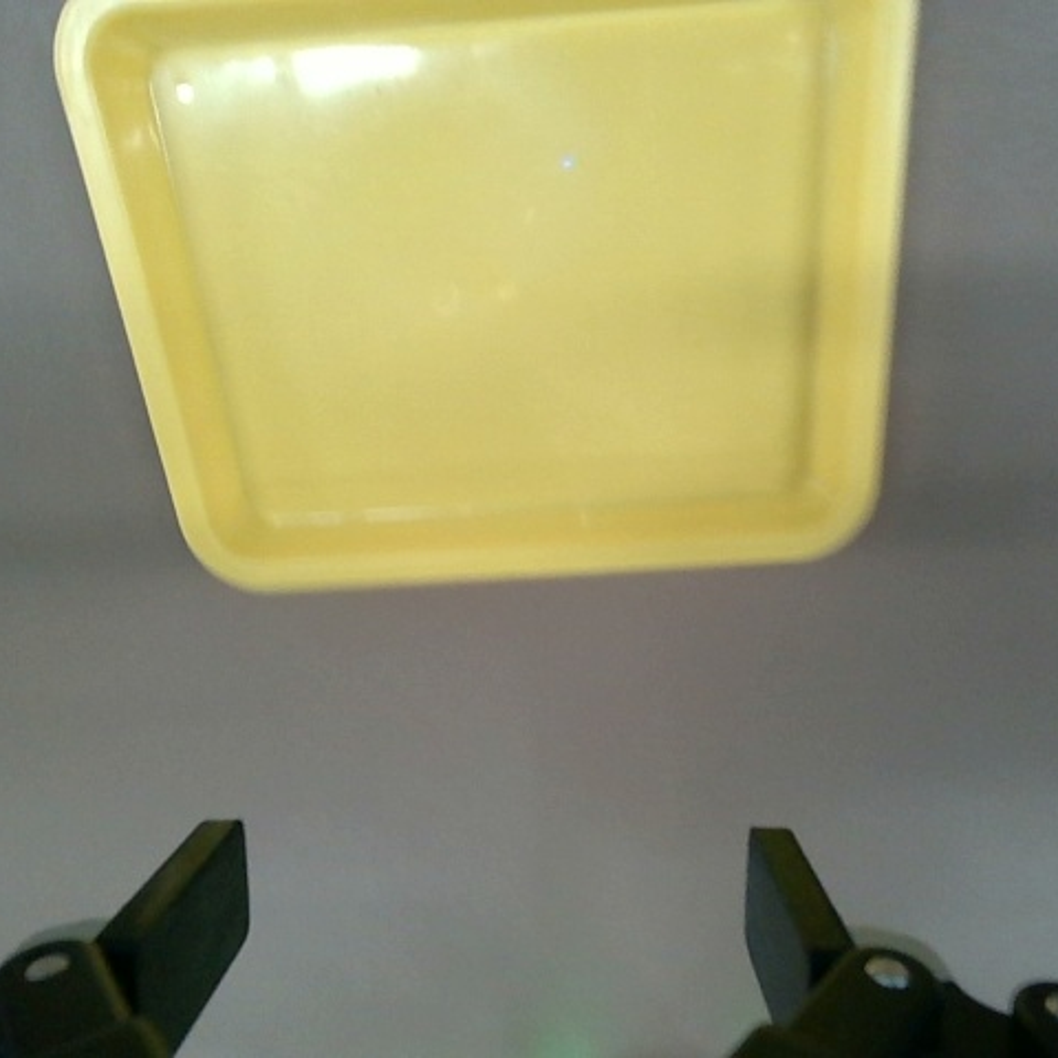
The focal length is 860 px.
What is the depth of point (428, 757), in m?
0.500
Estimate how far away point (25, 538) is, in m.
0.451
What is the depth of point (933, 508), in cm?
43.0
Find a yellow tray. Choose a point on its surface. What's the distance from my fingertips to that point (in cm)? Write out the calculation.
Where the fingertips would meet: at (504, 843), depth ≈ 16.4 cm
Yellow tray: at (501, 300), depth ≈ 39.6 cm
Forward = object depth − fingertip depth = 39.6 − 16.4 = 23.2 cm
Right of the fingertips ≈ -1.7 cm
Down from the fingertips ≈ -16.7 cm
Distance = √(forward² + right² + down²) = √(23.2² + (-1.7)² + (-16.7)²) = 28.6 cm
